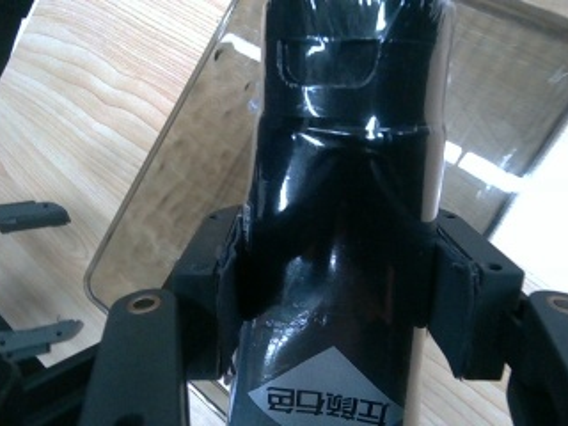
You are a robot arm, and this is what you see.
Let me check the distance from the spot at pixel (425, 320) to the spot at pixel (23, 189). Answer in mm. about 361 millimeters
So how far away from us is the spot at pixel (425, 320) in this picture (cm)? about 8.5 centimeters
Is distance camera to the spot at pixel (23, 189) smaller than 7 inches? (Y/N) N
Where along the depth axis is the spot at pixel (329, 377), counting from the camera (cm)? about 7.6 centimeters
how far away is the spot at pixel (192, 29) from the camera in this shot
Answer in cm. about 28.2 centimeters
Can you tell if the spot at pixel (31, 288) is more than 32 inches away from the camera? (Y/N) N
